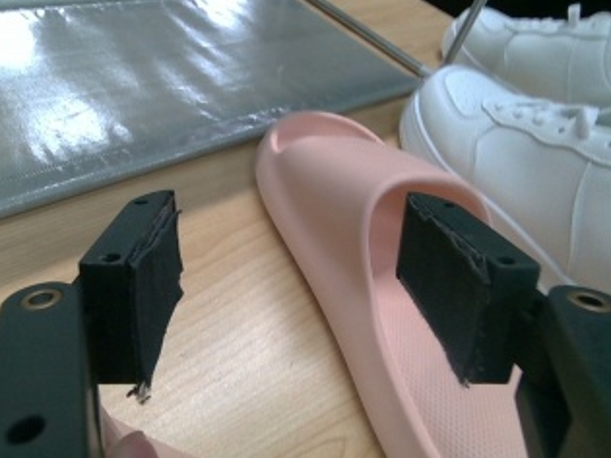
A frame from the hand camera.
(1) The spot at (x=49, y=32) is it farther from camera than the spot at (x=559, y=383)?
A. No
B. Yes
Solution: B. Yes
(2) How far would I have to move to get from the spot at (x=499, y=342) to the spot at (x=580, y=72) in a straight line?
A. 39 cm
B. 18 cm
C. 83 cm
D. 8 cm
Solution: A. 39 cm
(3) Need to know the nearer one: the spot at (x=499, y=253) or the spot at (x=198, y=268).
A. the spot at (x=499, y=253)
B. the spot at (x=198, y=268)
Solution: A. the spot at (x=499, y=253)
